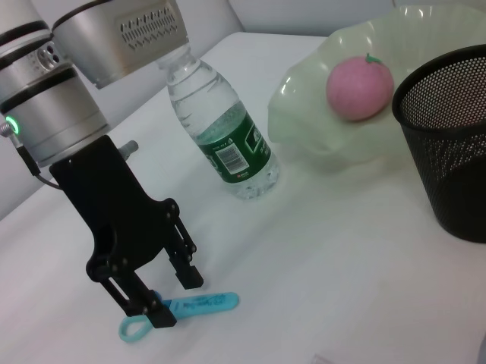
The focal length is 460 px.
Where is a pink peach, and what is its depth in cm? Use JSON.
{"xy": [361, 88], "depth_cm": 44.1}
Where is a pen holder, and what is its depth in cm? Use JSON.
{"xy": [448, 143], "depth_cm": 26.3}
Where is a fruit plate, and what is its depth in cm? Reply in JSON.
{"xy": [303, 129], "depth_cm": 47.7}
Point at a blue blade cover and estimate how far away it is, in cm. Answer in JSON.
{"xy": [200, 305], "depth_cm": 39.1}
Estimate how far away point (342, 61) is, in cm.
47.1
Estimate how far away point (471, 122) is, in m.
0.325
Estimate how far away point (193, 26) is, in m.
0.862
